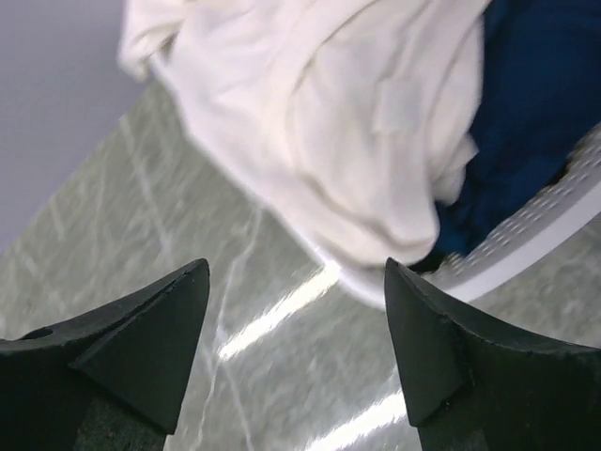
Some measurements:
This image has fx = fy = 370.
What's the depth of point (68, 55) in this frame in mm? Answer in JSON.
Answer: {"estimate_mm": 332}
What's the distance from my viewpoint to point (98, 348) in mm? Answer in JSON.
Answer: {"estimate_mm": 73}
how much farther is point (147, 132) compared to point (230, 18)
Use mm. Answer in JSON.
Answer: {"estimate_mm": 164}
